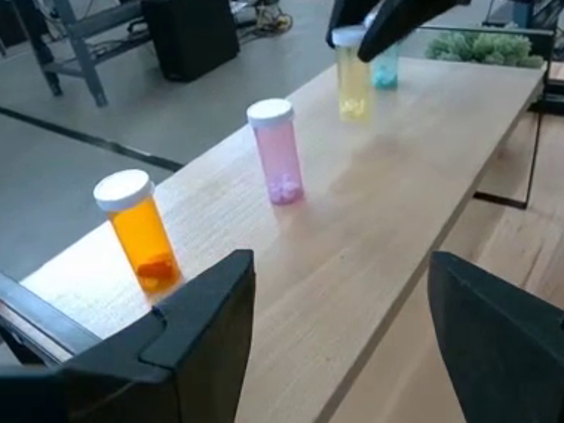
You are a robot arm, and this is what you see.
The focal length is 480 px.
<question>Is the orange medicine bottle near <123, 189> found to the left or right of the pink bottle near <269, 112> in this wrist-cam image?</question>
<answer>left</answer>
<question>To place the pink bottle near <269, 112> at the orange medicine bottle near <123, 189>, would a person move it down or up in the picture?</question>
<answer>down</answer>
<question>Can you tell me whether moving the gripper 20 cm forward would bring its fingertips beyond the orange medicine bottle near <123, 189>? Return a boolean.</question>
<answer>true</answer>
